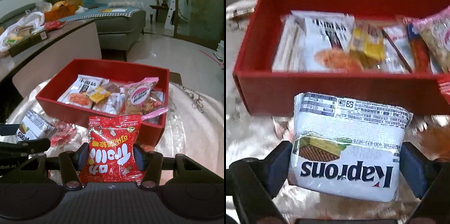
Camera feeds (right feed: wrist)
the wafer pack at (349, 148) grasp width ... 6.0 cm
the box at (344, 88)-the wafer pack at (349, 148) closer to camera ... the wafer pack
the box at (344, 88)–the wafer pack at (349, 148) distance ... 10.1 cm
